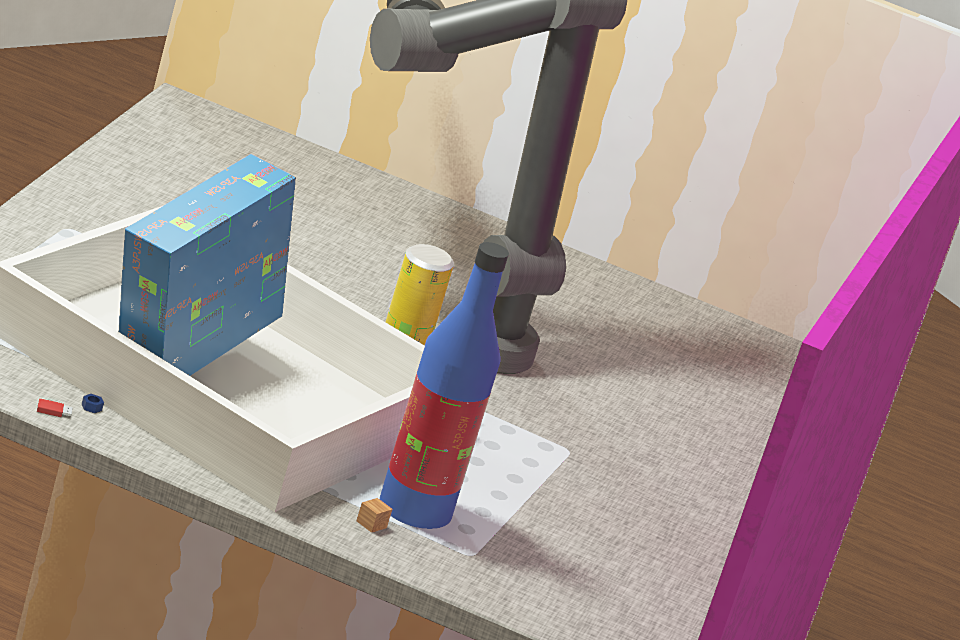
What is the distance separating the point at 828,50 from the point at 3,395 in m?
1.050

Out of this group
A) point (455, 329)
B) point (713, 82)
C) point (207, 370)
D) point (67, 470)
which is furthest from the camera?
point (67, 470)

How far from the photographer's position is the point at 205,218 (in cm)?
376.7

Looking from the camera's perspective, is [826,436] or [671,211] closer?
[826,436]

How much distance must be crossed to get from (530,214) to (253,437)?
48.5 cm

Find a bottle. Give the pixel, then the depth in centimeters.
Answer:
[447, 403], 368.6 centimeters

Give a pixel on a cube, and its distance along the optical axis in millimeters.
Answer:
[374, 515], 3712 millimeters

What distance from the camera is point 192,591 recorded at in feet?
15.625

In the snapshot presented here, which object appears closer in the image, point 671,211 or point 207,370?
point 207,370

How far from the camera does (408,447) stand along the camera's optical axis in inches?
146.55

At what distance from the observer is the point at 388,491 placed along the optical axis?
12.320ft

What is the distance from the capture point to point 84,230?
4.120 meters

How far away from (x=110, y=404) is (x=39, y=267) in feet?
0.613

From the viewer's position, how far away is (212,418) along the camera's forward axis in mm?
3721

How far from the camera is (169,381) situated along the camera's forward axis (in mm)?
3741

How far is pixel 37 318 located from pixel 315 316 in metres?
0.322

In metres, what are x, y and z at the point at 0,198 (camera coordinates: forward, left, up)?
(6.187, 0.790, 0.200)

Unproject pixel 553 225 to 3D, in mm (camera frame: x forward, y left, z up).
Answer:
(4042, -79, 102)

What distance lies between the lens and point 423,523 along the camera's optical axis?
12.302ft
